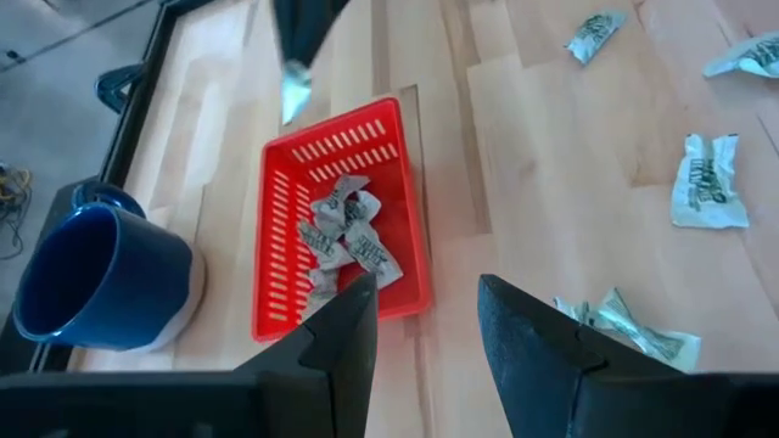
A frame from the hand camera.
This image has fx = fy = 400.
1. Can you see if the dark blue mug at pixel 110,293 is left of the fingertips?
yes
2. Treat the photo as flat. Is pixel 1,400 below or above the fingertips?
below
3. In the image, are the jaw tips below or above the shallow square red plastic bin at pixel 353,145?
below
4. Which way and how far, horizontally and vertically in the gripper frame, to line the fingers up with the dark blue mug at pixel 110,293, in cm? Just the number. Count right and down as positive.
-20.4, 8.1
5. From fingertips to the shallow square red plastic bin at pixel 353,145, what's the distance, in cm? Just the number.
21.2
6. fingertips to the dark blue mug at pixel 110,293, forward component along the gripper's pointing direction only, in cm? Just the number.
13.7
